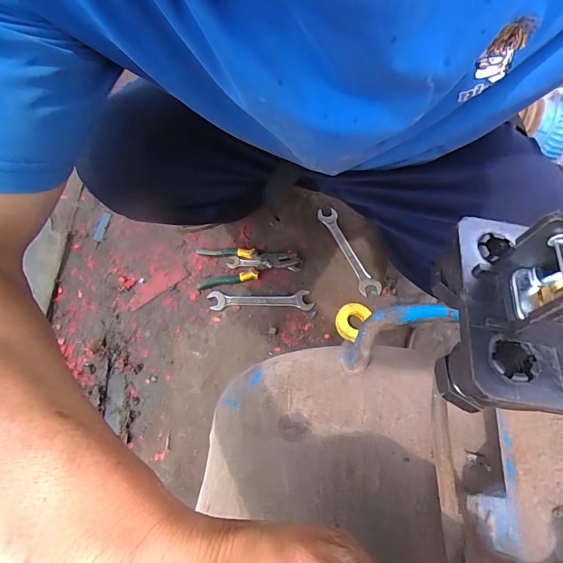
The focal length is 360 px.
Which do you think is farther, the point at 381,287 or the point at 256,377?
the point at 381,287

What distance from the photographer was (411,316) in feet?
0.694

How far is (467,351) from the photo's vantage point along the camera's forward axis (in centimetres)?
10.0

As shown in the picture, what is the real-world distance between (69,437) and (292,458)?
132 mm

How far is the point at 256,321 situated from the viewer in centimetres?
66.2

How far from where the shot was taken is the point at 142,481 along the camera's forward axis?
0.132 metres

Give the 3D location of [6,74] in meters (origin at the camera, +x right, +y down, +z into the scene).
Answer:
(-0.141, -0.106, 0.184)

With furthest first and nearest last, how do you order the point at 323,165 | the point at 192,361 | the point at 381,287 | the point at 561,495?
the point at 381,287
the point at 192,361
the point at 323,165
the point at 561,495

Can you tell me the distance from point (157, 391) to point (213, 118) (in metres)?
0.458

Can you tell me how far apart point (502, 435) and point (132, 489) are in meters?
0.148

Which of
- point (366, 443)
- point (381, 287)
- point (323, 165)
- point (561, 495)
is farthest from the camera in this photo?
point (381, 287)

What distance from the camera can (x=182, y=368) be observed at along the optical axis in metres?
0.609

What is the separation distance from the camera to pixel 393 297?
684 mm

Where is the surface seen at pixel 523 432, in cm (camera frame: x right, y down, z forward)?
(9.7, 6.1, 14.4)

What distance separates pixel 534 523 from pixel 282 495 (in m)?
0.131

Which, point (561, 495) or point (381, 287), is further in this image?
point (381, 287)

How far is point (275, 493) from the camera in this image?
0.218m

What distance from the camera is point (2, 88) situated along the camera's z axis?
0.185 m

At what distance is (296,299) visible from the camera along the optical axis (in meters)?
0.684

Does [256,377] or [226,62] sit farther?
[256,377]

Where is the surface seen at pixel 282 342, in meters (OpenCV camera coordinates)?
(0.002, 0.111, 0.650)

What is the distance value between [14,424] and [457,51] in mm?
283

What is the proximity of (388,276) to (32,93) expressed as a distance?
23.75 inches
